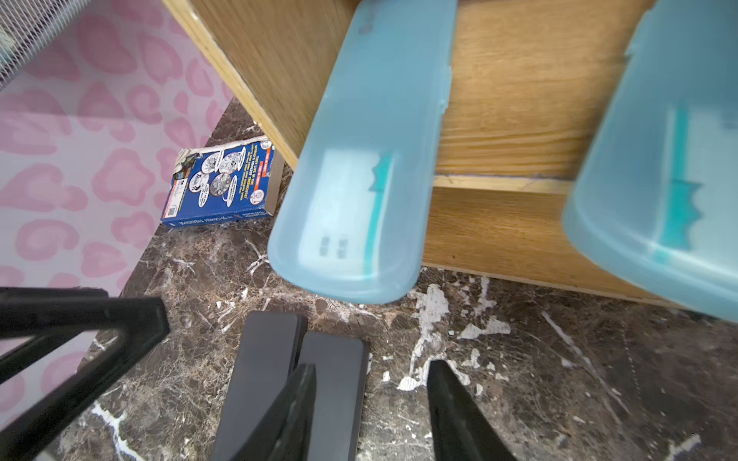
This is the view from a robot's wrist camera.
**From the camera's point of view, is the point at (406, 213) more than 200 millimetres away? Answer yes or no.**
No.

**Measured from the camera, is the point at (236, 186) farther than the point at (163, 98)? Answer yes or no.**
No.

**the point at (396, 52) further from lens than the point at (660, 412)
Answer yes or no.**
No.

